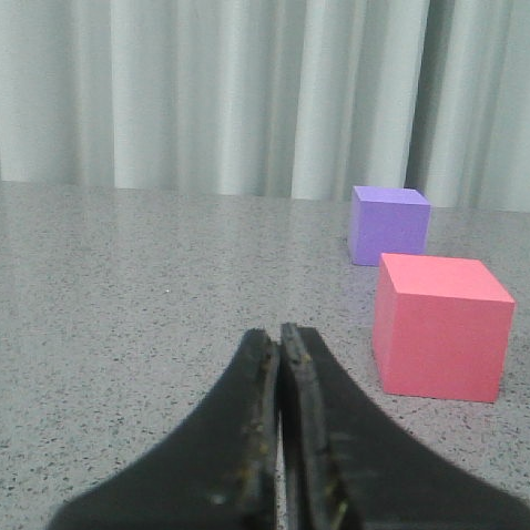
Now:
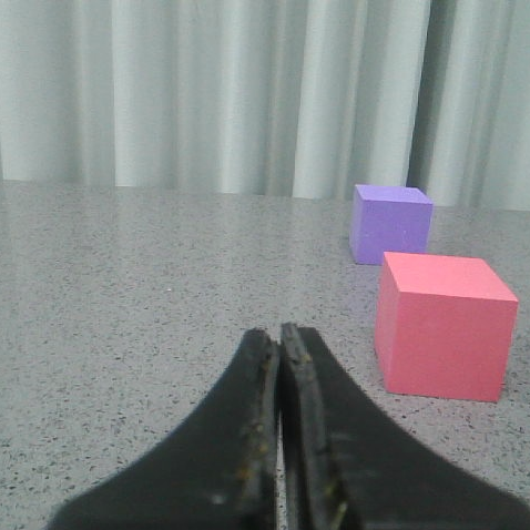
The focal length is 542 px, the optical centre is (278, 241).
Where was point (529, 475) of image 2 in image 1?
[525, 475]
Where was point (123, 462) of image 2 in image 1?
[121, 463]
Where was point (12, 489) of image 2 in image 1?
[11, 490]
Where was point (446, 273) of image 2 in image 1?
[443, 274]
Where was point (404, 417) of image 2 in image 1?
[401, 417]
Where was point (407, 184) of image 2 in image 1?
[405, 185]
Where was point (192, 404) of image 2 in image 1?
[190, 404]
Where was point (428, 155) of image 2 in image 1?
[426, 156]
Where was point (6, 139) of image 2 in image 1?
[4, 140]
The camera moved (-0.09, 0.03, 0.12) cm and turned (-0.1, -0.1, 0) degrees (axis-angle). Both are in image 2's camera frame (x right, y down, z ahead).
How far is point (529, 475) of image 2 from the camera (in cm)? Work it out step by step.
In image 1: (525, 475)
Lens distortion: small
Without the rotation = (525, 475) rotated by (0.1, 0.1, 0) degrees = (526, 474)
Parallax in x = 526 - 529 = -3 px, too small to triangulate
Depth ~ 24.5 cm
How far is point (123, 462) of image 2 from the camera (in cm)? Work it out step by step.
In image 1: (121, 463)
Lens distortion: small
Without the rotation = (121, 463) rotated by (0.1, 0.1, 0) degrees = (122, 462)
Parallax in x = 122 - 123 = -1 px, too small to triangulate
Depth ~ 23.6 cm
